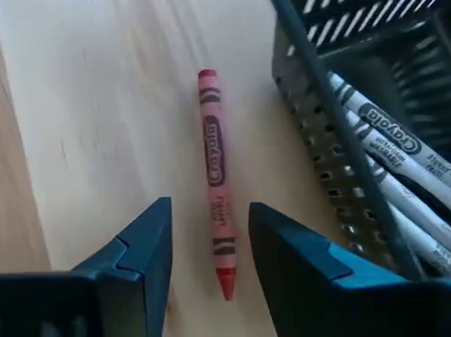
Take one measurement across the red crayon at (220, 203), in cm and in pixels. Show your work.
True size ~ 9.4 cm
Edge pixels: (208, 69), (230, 300)
Size in pixels = sqrt((230 - 208)**2 + (300 - 69)**2) = 232 px
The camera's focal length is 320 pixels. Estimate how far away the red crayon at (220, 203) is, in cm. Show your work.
Depth = focal length * true size / size in pixels = 320 * 9.4 / 232 = 13.0 cm
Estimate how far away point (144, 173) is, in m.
0.135
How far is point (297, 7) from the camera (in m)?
0.105
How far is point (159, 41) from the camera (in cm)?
14.6
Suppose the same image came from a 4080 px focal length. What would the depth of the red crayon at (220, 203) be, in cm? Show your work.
Depth = focal length * true size / size in pixels = 4080 * 9.4 / 232 = 165.3 cm
